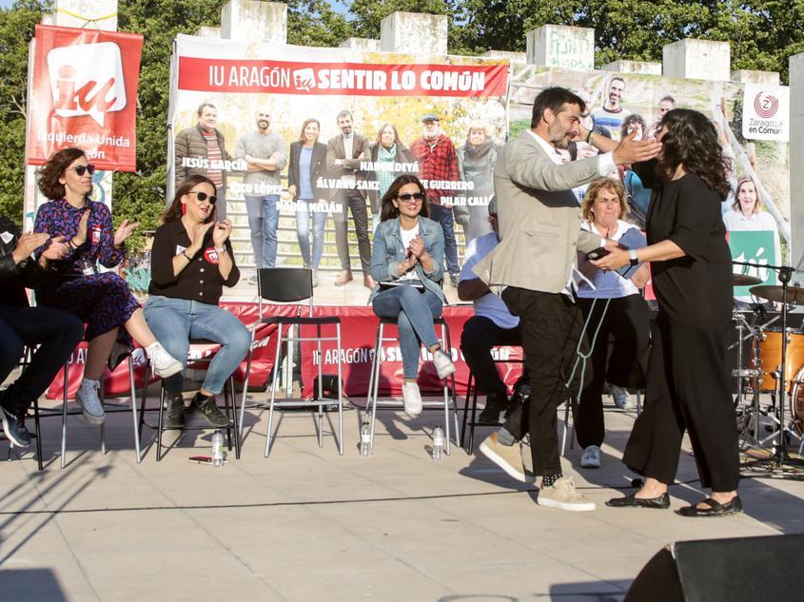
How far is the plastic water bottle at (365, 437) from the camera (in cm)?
742.6
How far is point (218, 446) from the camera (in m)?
6.797
